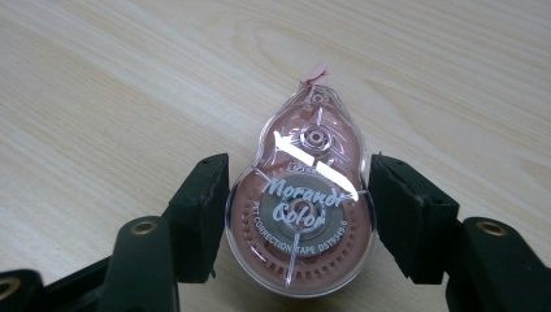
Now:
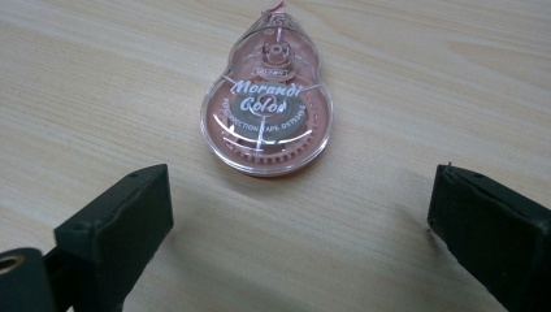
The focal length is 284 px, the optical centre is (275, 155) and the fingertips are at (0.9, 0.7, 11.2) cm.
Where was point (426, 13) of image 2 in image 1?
[503, 121]
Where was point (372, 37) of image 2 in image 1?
[446, 140]
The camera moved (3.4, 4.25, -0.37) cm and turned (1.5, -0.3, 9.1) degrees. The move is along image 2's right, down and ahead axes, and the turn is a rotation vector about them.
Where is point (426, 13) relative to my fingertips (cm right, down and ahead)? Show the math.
In image 1: (503, 121)
Lens distortion: small
Corrected for the turn = (503, 121) rotated by (-1.5, 0.3, -9.1) degrees = (497, 93)
Disparity in y = 93 - 13 = 80 px
Pixels from centre = 93 - 155 = -62 px
Depth = (focal length * move down - pixels from centre * move ahead) / disparity = (284 * 4.25 - (-62) * (-0.37)) / 80 = (1207 - 22.94) / 80 = 1184.06 / 80 = 14.8 cm
Right of the camera ~ 8.0 cm
Down from the camera ~ -7.5 cm
Offset = (right, down, depth) - fingertips = (8.0, -7.5, 14.8) - (0.9, 0.7, 11.2) = (7.1, -8.2, 3.6) cm
Between the fingers? no
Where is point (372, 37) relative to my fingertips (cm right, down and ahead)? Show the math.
In image 1: (446, 140)
Lens distortion: small
Corrected for the turn = (446, 140) rotated by (-1.5, 0.3, -9.1) degrees = (444, 120)
Disparity in y = 120 - 37 = 83 px
Pixels from centre = 120 - 155 = -35 px
Depth = (focal length * move down - pixels from centre * move ahead) / disparity = (284 * 4.25 - (-35) * (-0.37)) / 83 = (1207 - 12.95) / 83 = 1194.05 / 83 = 14.4 cm
Right of the camera = (x - centre x) * depth / focal length = (372 - 275) * 14.4 / 284 = 4.9 cm
Down from the camera = (y - centre y) * depth / focal length = (37 - 155) * 14.4 / 284 = -6.0 cm
Offset = (right, down, depth) - fingertips = (4.9, -6.0, 14.4) - (0.9, 0.7, 11.2) = (4.0, -6.7, 3.2) cm
Between the fingers? no
